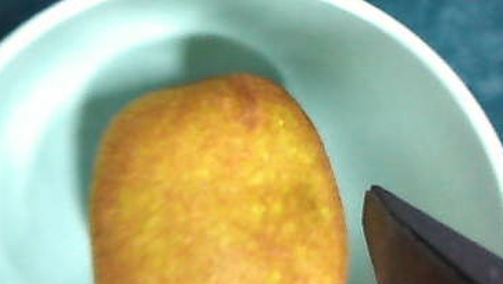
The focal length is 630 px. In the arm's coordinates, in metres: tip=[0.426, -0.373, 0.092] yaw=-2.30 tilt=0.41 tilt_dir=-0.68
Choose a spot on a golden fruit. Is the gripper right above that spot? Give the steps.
Golden fruit: pixel (218, 229)
Where the gripper would land: (167, 201)
Gap right in the image ~ 0.010 m
Gap up in the image ~ -0.006 m
Image right, in the arm's axes = (cos(yaw), sin(yaw)) = (cos(-2.30), sin(-2.30)) = (-0.666, -0.746)
Image up, in the arm's axes = (-sin(yaw), cos(yaw)) = (0.746, -0.666)
Move = gap right * image right + gap up * image up = 0.010 * (-0.666, -0.746) + (-0.006) * (0.746, -0.666) = (-0.011, -0.003) m
Target = tip + move = (0.426, -0.373) + (-0.011, -0.003) = (0.415, -0.376) m
Distance to move = sqrt((-0.011)**2 + (-0.003)**2) = 0.011 m
Lined up (within 0.02 m)? 0.011 < 0.02, so yes
